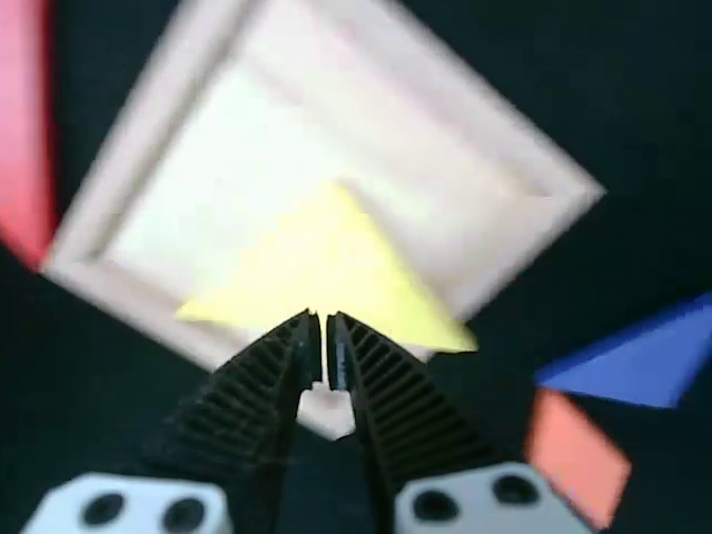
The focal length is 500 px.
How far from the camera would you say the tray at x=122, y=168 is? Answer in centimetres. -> 16.0cm
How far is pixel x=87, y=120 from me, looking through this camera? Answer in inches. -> 6.2in
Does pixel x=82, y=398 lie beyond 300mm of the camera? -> no
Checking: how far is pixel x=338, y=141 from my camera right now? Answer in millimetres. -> 156mm
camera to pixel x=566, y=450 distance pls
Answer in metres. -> 0.192m
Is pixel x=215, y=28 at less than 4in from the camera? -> no
